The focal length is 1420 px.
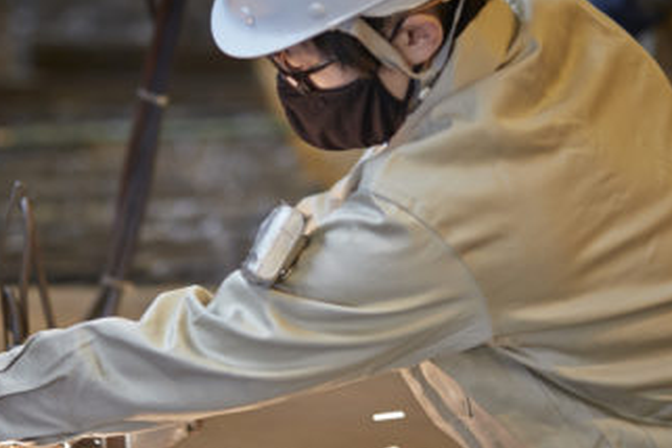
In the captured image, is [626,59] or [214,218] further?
[214,218]

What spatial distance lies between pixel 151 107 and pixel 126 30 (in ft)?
27.2

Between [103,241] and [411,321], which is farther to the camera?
[103,241]

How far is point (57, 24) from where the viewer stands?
11897 millimetres

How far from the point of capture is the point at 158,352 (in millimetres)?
2113

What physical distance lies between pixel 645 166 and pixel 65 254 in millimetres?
4108

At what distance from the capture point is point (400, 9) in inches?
90.2

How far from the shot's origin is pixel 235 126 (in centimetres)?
909

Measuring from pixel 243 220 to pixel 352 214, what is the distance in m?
4.58

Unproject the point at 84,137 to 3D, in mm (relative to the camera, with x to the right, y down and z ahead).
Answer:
(-1501, -521, 8439)

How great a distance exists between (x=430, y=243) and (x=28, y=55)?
9.71 m

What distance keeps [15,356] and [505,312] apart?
75 centimetres

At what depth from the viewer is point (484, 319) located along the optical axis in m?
2.16

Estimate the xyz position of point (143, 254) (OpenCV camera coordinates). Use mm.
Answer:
(-824, 129, 6049)

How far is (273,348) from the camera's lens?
2110 mm

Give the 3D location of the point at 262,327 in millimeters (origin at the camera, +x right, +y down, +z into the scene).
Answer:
(-109, 154, 2104)

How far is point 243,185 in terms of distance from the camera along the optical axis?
7470mm

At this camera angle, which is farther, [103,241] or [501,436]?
[103,241]

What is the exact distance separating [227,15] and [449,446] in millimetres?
1349

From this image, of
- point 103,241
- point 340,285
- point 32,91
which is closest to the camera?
point 340,285

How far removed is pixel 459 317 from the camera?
214 centimetres

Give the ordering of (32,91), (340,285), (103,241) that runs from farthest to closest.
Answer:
(32,91)
(103,241)
(340,285)

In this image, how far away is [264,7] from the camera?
2311 mm
